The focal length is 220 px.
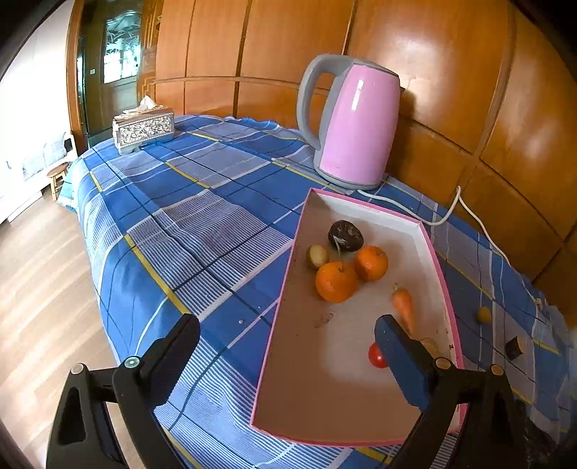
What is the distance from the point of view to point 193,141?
481mm

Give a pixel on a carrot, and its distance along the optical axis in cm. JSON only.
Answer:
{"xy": [403, 305], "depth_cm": 20.2}

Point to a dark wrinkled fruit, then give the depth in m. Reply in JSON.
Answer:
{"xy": [345, 235], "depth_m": 0.253}

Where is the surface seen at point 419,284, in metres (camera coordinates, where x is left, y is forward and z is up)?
(-0.169, 0.242, -0.042)

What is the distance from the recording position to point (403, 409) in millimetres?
137

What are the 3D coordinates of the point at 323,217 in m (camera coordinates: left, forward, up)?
(-0.051, 0.303, 0.047)

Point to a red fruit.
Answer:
(376, 355)

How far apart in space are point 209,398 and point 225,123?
721 millimetres

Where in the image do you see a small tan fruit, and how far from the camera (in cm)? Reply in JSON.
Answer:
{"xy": [317, 257], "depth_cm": 22.4}

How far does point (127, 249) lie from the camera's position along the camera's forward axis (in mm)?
218

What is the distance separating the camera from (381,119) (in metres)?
0.298

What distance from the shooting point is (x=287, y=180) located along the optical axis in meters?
0.378

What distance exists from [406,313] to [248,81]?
774 mm

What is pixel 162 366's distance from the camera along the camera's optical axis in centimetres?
6.6

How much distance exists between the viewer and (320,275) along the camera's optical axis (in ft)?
0.663

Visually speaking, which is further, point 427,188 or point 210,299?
point 427,188

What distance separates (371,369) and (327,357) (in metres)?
0.043

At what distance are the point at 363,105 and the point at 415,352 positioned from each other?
0.356 meters

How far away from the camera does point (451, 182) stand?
0.401m

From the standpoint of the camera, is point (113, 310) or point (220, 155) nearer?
point (113, 310)

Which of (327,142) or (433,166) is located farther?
(433,166)
